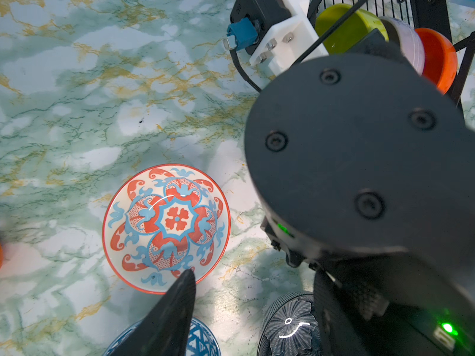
Which way should I jog the tool to line it up with the plain orange round plastic bowl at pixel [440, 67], left or right? Answer: right
How far is the plain orange round plastic bowl displaced vertically from the end effector's aim, in the end effector frame? Answer: 0.081 m up
Quick check: fingertips to the plain orange round plastic bowl, along the approach axis, how far? Answer: 0.211 m
